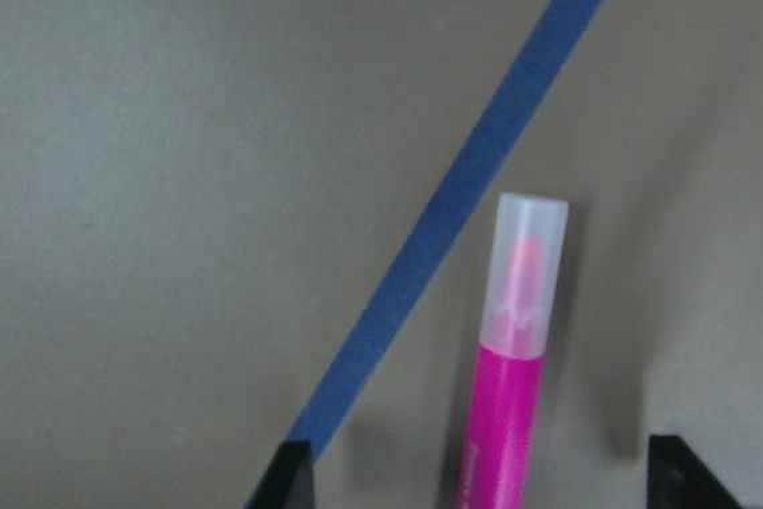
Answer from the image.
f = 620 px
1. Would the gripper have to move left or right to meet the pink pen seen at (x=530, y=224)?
Right
